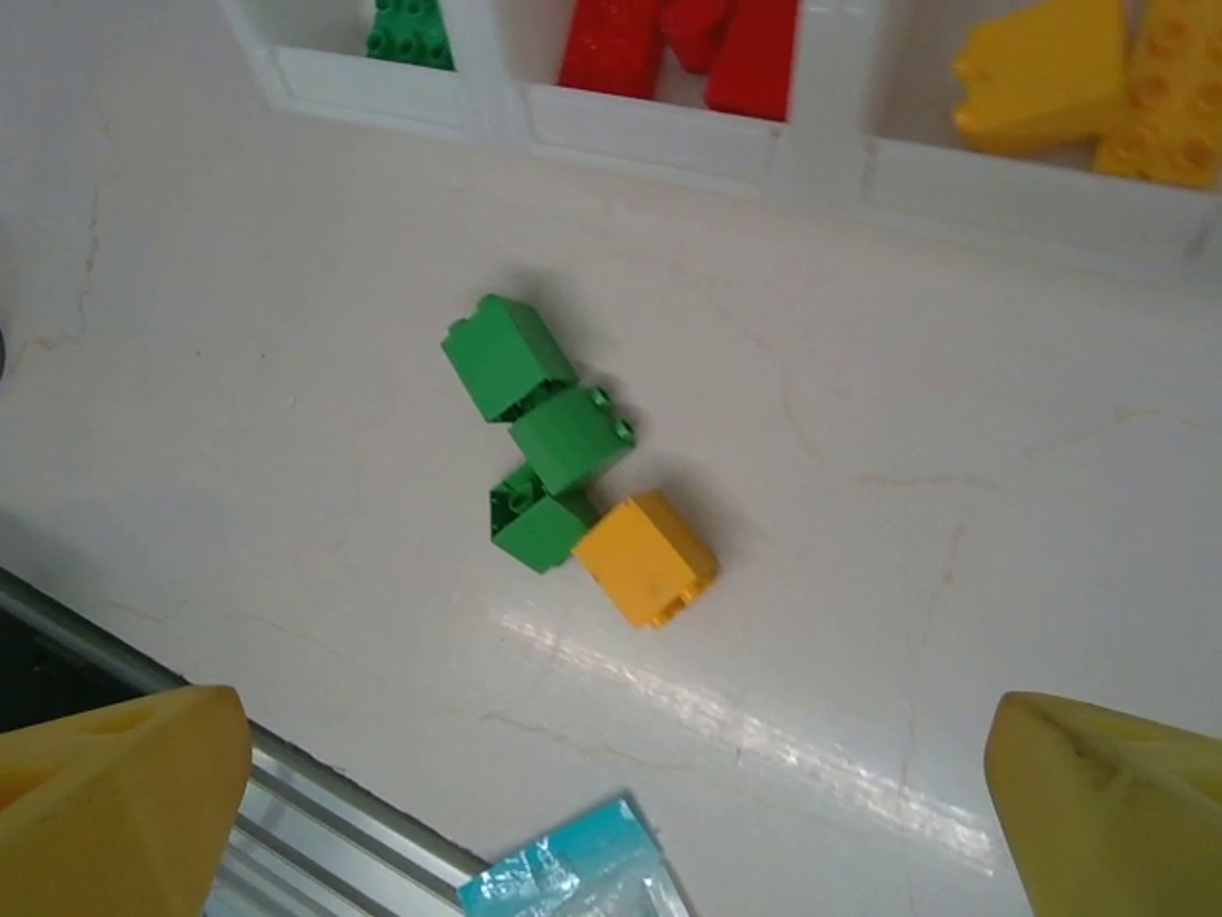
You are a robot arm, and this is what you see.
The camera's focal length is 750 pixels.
Going by the photo, to move the yellow brick at x=646, y=558 to where the small orange plastic brick at x=1165, y=138 is, would you go right or left?
right
Is the green brick at x=506, y=358 narrower than a width of 1 in?
no
For moving the green brick at x=506, y=358 to the yellow brick at x=646, y=558, state the direction in the image: up or down.
down
The small orange plastic brick at x=1165, y=138 is the goal: which vertical direction on screen gets the yellow brick at x=646, y=558 there?
up
Across the image, toward the small orange plastic brick at x=1165, y=138, which way does the green brick at x=506, y=358 need to go? Left or right?
right
